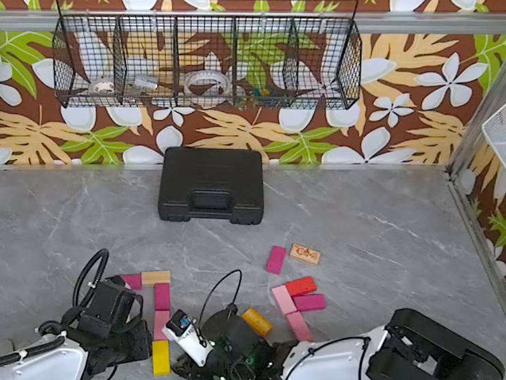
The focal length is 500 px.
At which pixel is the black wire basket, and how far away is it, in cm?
(135, 51), 98.9 cm
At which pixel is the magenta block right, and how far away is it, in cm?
(302, 302), 100.2 cm
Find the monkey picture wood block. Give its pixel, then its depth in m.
(300, 252), 1.059 m
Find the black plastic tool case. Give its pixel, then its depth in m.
(239, 172), 1.169 m
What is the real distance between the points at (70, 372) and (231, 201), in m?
0.574
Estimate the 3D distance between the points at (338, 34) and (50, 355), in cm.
76.8
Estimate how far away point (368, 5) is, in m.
0.936
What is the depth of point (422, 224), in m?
1.134
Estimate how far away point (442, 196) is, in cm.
118.7
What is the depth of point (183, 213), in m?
1.092
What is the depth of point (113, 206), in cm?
115.6
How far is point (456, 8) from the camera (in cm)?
94.9
